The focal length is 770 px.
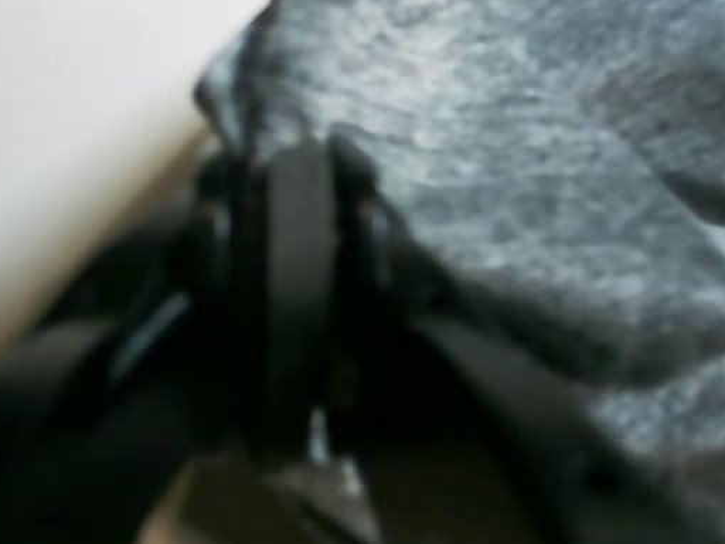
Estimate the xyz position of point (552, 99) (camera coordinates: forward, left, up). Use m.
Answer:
(0.178, -0.042, 0.039)

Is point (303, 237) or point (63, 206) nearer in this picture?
point (303, 237)

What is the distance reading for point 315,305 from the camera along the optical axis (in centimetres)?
9.9

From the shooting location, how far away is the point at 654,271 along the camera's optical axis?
162mm

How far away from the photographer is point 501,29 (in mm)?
178

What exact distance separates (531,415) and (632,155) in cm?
12.3

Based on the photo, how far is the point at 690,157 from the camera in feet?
0.60

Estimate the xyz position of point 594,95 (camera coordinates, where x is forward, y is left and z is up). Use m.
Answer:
(0.180, -0.052, 0.040)

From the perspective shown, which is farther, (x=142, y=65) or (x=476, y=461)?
(x=142, y=65)

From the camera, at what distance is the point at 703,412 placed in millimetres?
164

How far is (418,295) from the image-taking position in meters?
0.09

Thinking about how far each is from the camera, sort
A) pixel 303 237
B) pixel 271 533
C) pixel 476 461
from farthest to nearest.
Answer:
pixel 271 533, pixel 303 237, pixel 476 461

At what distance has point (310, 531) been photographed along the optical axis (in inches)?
6.13

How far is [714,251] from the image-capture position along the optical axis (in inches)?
6.67

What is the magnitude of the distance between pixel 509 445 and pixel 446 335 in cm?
1.5

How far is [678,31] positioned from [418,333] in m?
0.14

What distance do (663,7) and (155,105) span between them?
11.9 cm

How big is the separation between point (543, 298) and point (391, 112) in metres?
0.05

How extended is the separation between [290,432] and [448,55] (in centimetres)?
10.3

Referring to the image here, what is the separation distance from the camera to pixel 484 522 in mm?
72

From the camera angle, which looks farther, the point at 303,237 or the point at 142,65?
the point at 142,65

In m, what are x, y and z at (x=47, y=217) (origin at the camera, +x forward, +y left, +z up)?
(0.160, 0.069, 0.012)

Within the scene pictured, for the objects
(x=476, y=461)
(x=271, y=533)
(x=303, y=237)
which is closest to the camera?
(x=476, y=461)
